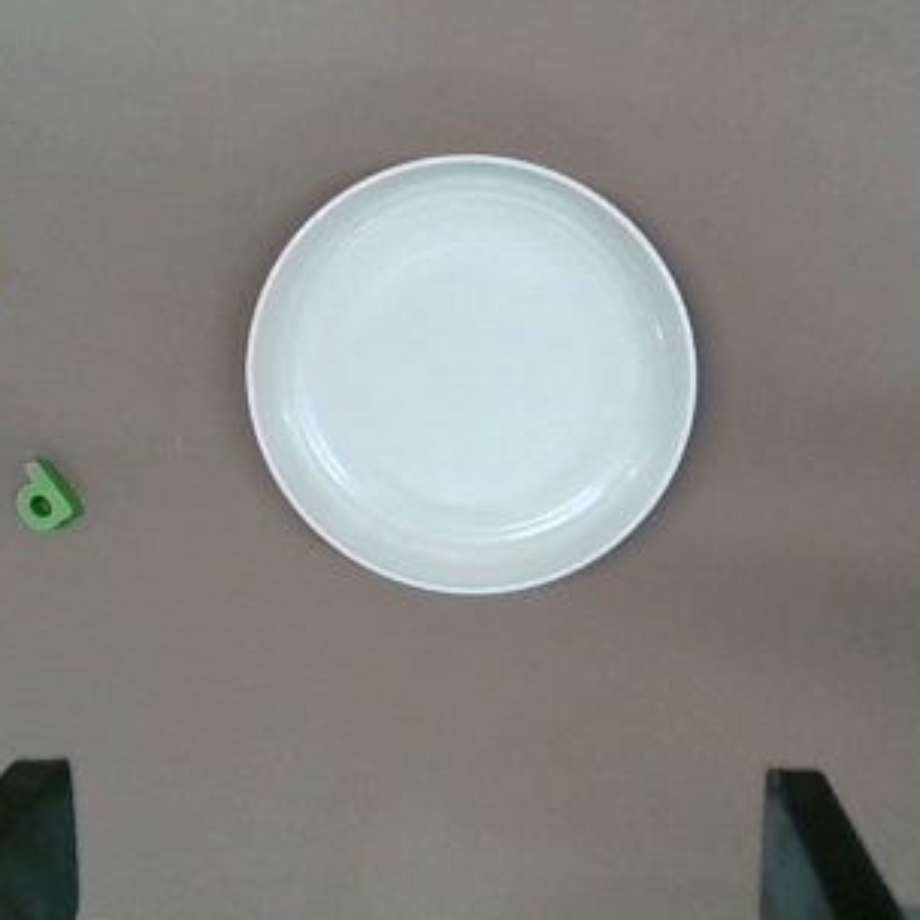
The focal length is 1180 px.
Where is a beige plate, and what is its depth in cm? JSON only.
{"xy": [470, 373], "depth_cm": 53.6}
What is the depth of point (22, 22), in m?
0.518
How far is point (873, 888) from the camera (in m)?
0.119
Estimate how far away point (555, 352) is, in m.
0.532
